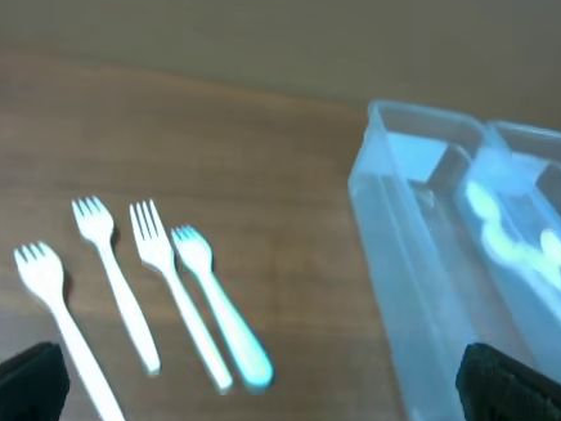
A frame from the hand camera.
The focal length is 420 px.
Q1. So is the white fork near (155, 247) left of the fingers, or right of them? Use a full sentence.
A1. The side of the gripper that the white fork near (155, 247) is on is the left.

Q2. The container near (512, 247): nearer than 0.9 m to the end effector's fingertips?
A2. Yes.

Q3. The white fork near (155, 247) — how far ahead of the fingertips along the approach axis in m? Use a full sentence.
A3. The approach depth from the fingertips to the white fork near (155, 247) is about 0.234 m.

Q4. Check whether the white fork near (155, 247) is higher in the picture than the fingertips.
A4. Yes.

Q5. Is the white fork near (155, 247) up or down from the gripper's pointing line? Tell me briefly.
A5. The gripper should go down.

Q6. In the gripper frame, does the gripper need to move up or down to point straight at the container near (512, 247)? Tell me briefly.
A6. Move down.

